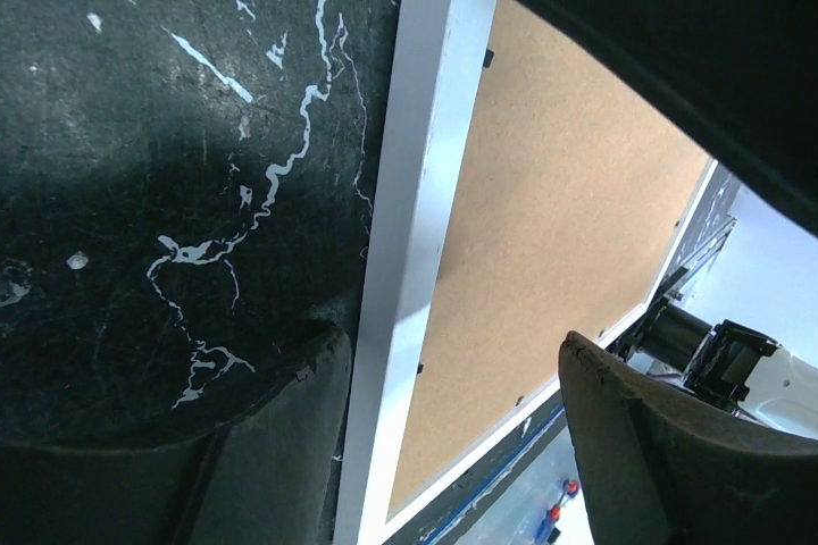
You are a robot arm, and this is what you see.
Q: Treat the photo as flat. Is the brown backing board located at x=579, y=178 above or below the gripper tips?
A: above
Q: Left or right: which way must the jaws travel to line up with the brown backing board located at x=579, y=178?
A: right
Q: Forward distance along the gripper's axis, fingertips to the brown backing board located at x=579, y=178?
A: 8.7 cm
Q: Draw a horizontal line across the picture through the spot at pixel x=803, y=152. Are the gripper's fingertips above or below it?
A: below
